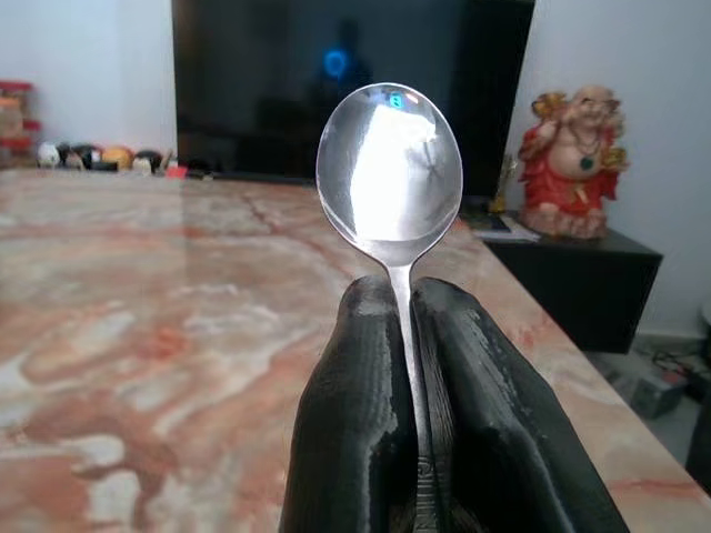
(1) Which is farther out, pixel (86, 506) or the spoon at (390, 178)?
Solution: pixel (86, 506)
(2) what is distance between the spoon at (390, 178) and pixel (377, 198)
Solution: 0.3 inches
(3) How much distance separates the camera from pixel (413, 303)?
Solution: 3.7 inches
